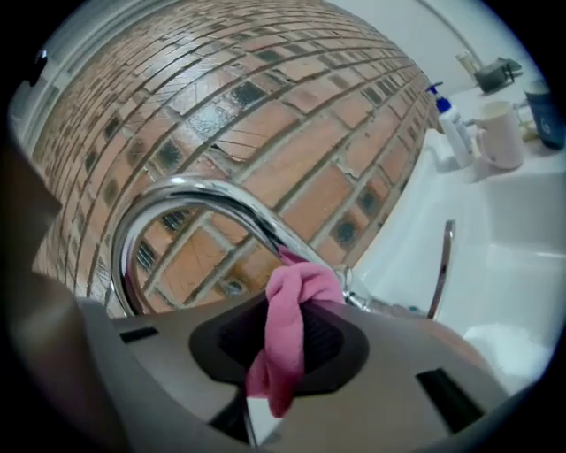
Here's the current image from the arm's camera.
- chrome arched faucet pixel: 182,190
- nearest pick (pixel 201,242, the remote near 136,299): can't see any remote
